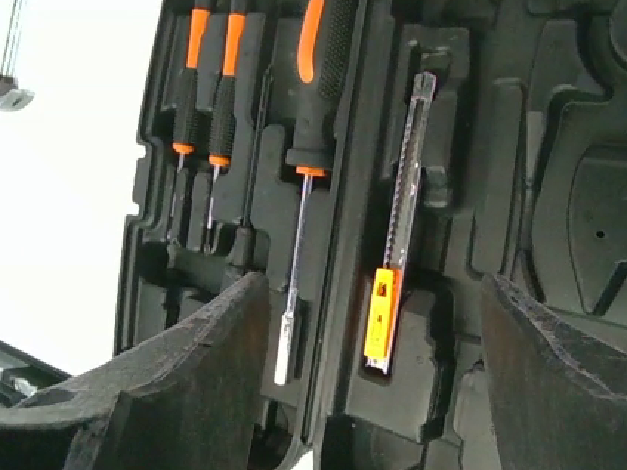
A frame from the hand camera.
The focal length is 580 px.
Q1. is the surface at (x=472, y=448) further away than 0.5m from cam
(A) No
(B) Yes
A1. A

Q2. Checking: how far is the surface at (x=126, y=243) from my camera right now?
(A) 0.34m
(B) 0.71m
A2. A

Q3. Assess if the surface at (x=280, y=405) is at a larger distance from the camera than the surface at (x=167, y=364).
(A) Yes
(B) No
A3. A

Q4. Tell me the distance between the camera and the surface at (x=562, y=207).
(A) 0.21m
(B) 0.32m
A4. A

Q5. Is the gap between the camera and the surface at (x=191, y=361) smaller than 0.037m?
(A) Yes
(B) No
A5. B

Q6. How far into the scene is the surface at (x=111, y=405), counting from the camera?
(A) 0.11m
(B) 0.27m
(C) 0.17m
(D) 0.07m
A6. D

